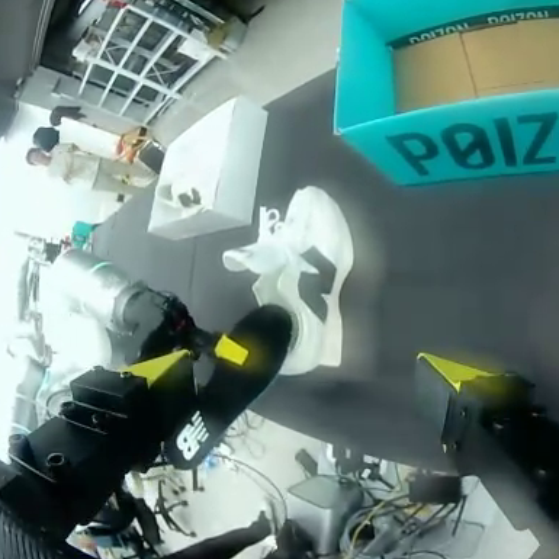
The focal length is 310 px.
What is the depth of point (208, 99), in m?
2.984
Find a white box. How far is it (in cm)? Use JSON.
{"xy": [219, 174], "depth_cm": 58.6}
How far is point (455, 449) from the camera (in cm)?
6.4
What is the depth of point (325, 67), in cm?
181.5
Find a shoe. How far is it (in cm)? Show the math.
Pixel: (299, 257)
Endpoints: (268, 209), (340, 353)
Apparent size = sqrt((340 - 268)**2 + (353 - 209)**2) = 161 px
Real size ~ 24.1 cm
Depth = focal length * real size / apparent size = 310 * 24.1 / 161 = 46.4 cm
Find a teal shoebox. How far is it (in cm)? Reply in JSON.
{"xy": [510, 61], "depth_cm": 32.7}
